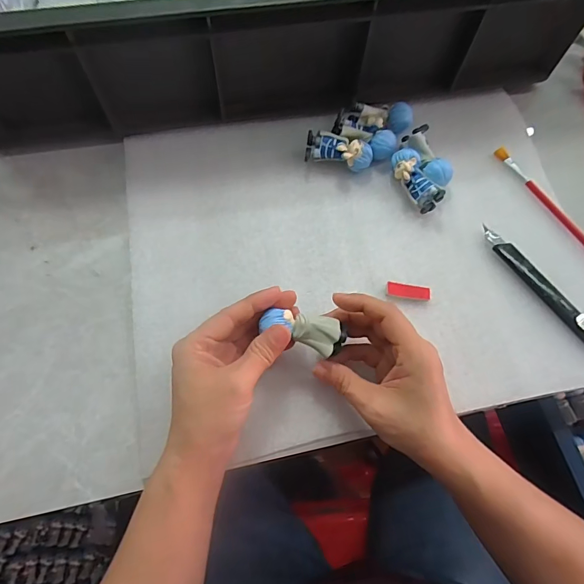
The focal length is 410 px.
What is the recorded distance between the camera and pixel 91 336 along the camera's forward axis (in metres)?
0.34

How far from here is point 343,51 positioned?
0.39 metres

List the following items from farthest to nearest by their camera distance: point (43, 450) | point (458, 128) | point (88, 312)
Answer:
point (458, 128) → point (88, 312) → point (43, 450)

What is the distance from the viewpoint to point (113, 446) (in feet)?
0.99

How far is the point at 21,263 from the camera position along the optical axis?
353 mm

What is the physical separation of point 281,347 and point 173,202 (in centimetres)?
18.9

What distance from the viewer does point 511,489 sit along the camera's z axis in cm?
27.9

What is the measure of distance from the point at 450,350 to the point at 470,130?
0.781ft

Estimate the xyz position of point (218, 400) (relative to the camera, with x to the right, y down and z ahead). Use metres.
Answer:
(-0.045, 0.067, 0.253)

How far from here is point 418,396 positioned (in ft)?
0.88

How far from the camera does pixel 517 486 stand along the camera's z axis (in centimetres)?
28.3

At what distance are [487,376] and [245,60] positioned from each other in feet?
1.17

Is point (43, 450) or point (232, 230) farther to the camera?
point (232, 230)

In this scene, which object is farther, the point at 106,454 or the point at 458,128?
the point at 458,128

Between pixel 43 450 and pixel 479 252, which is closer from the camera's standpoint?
pixel 43 450

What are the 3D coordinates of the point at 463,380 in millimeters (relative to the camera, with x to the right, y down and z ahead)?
(139, 72, 333)

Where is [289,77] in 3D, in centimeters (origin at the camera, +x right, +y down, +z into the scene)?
(-0.3, -21.4, 41.1)

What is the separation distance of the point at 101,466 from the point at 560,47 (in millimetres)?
572

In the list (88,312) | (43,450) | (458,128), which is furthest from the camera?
(458,128)

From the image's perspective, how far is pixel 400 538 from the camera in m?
0.49

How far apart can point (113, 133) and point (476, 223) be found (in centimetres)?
35.4

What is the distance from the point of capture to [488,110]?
43.6 centimetres

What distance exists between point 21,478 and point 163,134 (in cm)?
32.0
